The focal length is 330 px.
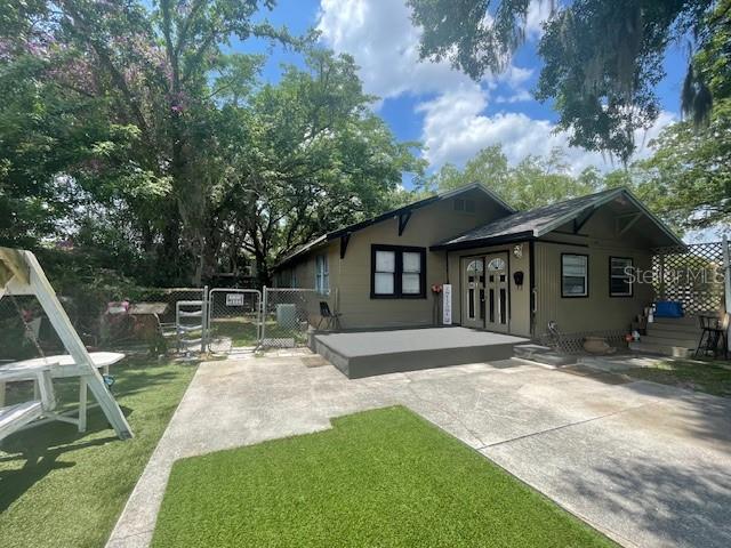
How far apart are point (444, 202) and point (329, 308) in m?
4.95

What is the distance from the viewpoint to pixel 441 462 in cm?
281

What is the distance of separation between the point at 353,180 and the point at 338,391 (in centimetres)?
1329

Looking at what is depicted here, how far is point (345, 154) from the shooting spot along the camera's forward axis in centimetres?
1680

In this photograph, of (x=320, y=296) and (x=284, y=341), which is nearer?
(x=284, y=341)

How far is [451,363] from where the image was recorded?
6.36 meters

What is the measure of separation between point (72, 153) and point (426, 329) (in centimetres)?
951

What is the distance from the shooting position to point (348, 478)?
2.60 m

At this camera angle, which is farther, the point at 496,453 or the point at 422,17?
the point at 422,17

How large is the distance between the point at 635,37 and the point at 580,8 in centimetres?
105

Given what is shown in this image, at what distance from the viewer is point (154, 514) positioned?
7.29ft

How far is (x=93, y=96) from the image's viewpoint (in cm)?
1043

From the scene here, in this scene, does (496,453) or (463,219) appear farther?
(463,219)

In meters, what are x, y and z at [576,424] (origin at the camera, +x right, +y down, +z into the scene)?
(2.35, 1.67, 3.69)

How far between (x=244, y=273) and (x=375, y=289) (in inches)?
755

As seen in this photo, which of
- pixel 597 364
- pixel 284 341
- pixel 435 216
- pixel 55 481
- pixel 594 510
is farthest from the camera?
pixel 435 216

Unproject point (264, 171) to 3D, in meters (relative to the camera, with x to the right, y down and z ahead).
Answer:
(-4.43, -4.48, 14.54)

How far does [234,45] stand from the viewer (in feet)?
43.0

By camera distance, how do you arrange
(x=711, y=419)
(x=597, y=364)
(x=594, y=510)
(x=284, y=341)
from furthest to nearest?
(x=284, y=341), (x=597, y=364), (x=711, y=419), (x=594, y=510)

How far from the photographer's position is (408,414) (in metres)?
3.91

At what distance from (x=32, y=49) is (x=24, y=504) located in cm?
1153

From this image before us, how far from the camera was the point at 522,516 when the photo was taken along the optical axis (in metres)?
2.16

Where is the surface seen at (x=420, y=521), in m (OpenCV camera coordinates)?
(0.35, 1.58, 2.12)
